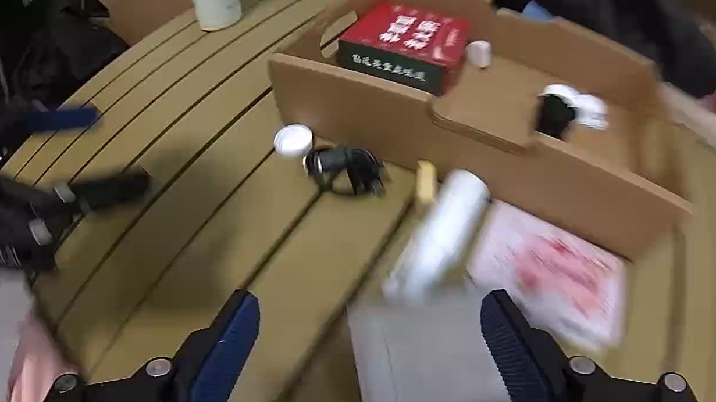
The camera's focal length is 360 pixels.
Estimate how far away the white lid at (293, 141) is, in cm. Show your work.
True size ~ 3.1 cm
Edge pixels: (273, 141), (313, 141)
Apparent size = 313 - 273 = 40 px
Depth = focal length * true size / apparent size = 360 * 3.1 / 40 = 27.9 cm
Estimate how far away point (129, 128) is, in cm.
29.5
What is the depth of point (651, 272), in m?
0.210
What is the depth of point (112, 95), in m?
0.330
